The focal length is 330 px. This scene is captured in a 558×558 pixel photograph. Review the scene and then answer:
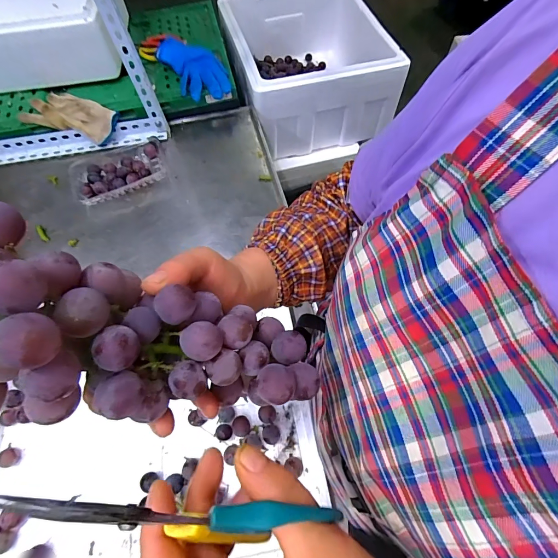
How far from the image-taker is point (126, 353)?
165mm

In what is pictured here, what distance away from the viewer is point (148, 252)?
1.962 feet

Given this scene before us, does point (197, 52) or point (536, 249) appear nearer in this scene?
point (536, 249)

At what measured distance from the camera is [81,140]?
27.78 inches

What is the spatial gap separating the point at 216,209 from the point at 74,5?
2.226 ft

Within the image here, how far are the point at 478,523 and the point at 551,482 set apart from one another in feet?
0.143

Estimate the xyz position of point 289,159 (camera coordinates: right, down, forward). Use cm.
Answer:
(2.8, -31.7, 88.3)

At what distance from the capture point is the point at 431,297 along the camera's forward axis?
19.1 cm

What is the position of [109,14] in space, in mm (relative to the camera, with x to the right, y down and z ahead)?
(-279, -436, 548)

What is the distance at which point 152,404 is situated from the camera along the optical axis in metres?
0.185

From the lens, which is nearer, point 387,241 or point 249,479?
point 249,479

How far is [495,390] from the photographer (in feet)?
0.561

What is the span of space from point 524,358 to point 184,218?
57.5 centimetres

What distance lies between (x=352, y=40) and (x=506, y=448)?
114.4 centimetres

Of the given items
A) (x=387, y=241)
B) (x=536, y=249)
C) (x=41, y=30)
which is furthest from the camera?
(x=41, y=30)

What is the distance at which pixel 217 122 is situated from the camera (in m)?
0.751

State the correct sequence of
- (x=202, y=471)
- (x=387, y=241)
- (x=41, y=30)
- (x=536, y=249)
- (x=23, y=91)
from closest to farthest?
1. (x=536, y=249)
2. (x=202, y=471)
3. (x=387, y=241)
4. (x=41, y=30)
5. (x=23, y=91)

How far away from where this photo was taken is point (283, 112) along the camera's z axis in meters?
0.764

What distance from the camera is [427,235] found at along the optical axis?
0.198 meters

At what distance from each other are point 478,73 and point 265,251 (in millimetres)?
197

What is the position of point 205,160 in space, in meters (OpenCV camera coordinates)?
(-0.154, -0.248, 0.696)

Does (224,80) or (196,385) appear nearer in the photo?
(196,385)

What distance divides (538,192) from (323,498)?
1.239ft
